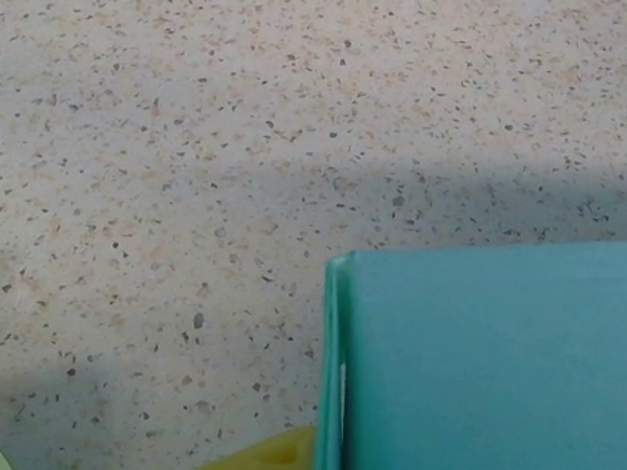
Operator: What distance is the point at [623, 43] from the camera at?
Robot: 10.6 in.
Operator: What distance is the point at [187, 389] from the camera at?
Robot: 7.1 in.
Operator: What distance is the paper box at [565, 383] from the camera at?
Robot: 2.2 in.
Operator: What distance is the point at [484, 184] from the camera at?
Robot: 8.8 in.
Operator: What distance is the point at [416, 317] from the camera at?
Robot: 2.5 in.
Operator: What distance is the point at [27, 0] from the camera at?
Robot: 10.3 in.
